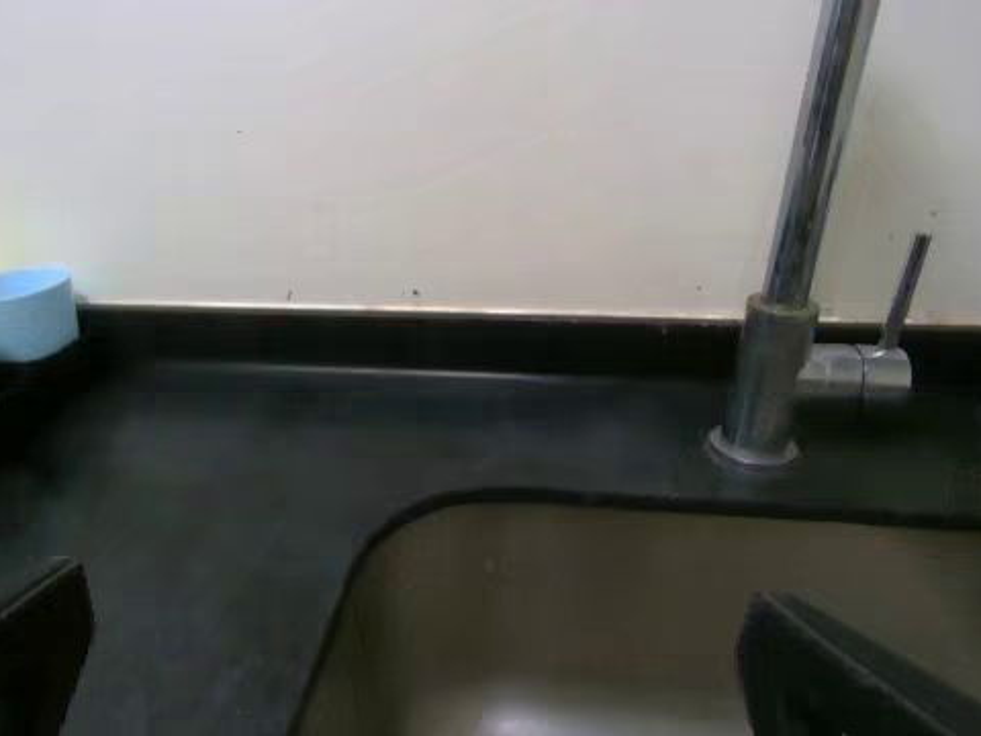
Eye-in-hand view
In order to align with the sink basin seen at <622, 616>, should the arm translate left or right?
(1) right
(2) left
1

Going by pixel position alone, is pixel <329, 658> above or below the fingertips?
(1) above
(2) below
2

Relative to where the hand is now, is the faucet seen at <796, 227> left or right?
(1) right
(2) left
1

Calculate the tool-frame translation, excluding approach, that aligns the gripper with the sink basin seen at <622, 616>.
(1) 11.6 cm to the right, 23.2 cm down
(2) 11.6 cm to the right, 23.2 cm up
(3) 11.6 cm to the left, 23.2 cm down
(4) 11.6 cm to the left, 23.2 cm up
1

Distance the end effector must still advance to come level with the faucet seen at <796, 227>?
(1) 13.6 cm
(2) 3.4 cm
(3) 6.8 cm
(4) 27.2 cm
4

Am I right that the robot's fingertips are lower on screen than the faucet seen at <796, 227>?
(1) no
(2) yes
2

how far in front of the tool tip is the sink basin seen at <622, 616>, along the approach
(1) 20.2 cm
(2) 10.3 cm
1

